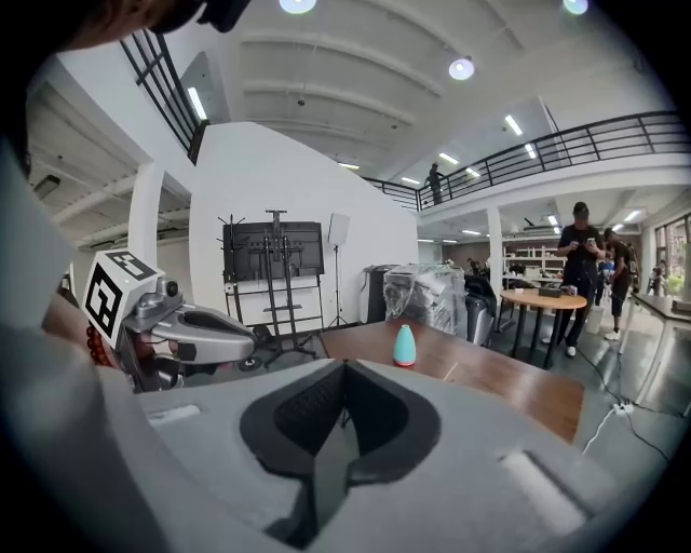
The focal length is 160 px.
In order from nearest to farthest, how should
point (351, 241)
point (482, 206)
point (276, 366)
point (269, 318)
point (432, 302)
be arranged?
point (432, 302) < point (276, 366) < point (269, 318) < point (351, 241) < point (482, 206)

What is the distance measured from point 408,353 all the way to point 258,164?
8.831ft

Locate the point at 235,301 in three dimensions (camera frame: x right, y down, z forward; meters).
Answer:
(-1.169, 0.259, 1.513)

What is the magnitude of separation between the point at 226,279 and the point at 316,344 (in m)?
1.418

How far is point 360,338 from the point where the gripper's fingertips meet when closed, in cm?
72.1

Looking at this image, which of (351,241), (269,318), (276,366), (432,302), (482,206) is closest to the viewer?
(432,302)

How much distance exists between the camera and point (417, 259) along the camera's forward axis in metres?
2.984

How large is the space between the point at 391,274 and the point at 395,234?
1.633 meters

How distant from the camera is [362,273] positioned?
232.9cm

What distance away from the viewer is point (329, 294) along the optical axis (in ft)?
7.270

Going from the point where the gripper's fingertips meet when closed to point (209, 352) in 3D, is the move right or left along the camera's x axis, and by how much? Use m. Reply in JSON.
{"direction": "left", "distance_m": 0.116}

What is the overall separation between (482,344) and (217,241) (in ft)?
11.067

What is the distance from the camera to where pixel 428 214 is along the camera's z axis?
434.4 centimetres

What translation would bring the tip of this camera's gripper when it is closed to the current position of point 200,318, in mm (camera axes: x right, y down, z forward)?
(-175, -2, 52)

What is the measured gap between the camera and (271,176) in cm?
192.2

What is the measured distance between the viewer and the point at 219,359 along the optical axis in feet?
0.389

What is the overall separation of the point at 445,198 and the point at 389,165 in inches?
111.52

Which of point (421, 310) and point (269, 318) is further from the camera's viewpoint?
point (269, 318)

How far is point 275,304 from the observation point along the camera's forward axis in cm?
193.8

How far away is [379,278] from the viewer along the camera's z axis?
6.324 ft

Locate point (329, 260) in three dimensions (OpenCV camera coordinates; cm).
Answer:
(-23.7, -22.3, 220.1)

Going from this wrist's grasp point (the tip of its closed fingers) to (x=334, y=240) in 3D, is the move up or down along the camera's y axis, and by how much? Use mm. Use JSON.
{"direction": "up", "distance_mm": 517}

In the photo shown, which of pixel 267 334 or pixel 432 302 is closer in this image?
pixel 432 302

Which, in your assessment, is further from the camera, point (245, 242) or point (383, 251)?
point (383, 251)

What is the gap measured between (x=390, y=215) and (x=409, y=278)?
191.7 cm

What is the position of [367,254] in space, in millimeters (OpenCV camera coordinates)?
(315, -353, 2495)

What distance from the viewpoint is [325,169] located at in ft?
7.276
